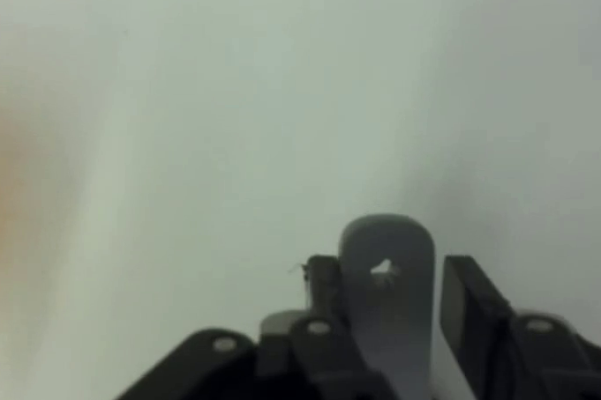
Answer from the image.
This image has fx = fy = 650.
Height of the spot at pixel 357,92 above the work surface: 0 cm
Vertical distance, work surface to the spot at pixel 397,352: 8 cm
